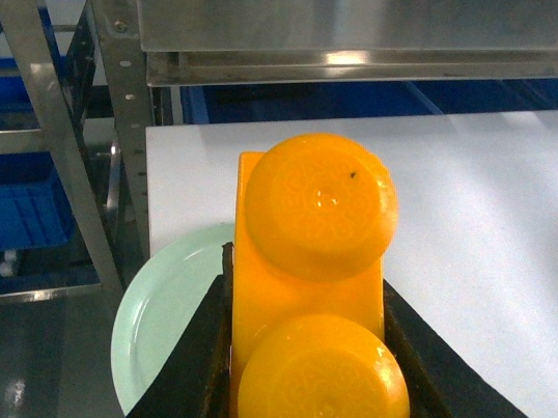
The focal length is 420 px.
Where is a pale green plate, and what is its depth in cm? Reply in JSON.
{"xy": [166, 325], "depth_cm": 30.7}
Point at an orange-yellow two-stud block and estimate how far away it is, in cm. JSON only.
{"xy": [316, 252], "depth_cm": 6.8}
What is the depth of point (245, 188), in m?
0.080
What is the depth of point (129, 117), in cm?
55.2
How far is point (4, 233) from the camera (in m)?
0.792
